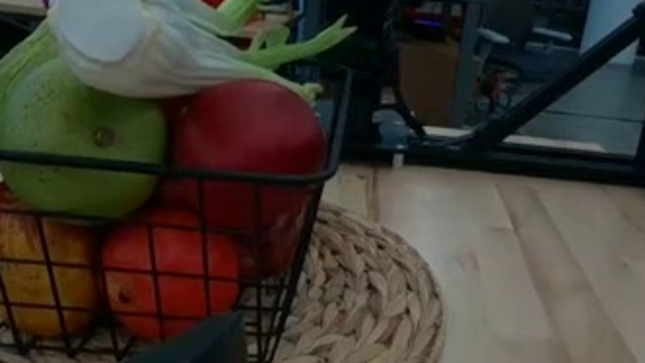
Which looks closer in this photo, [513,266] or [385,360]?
[385,360]

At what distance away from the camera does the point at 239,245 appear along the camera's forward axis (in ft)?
1.130

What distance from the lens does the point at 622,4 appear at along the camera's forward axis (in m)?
4.833

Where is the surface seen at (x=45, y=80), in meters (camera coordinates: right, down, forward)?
(-0.123, -0.045, 0.306)

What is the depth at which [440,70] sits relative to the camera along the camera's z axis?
271.2 centimetres

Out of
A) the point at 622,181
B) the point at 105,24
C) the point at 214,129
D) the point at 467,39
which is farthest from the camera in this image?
the point at 467,39

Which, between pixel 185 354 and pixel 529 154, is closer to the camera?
pixel 185 354

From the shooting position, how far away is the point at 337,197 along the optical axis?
0.629 m

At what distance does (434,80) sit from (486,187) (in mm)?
2097

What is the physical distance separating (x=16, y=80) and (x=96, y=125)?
1.84 inches

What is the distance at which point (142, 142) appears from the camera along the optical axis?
0.314 m

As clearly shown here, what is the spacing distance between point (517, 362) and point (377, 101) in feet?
1.356

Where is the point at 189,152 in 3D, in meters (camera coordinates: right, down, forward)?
(-0.065, -0.014, 0.326)

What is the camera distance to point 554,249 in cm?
54.9

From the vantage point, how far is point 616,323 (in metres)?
0.435

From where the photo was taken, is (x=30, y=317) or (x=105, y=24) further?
(x=30, y=317)

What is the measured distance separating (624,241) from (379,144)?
0.968 ft

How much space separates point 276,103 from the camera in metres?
0.335

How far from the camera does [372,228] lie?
1.776 ft

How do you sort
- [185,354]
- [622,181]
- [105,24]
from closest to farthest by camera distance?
[185,354] < [105,24] < [622,181]

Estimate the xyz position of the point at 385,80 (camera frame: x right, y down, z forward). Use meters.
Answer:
(0.073, -0.113, 0.716)

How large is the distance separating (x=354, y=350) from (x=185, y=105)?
168mm

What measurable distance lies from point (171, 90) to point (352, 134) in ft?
1.477
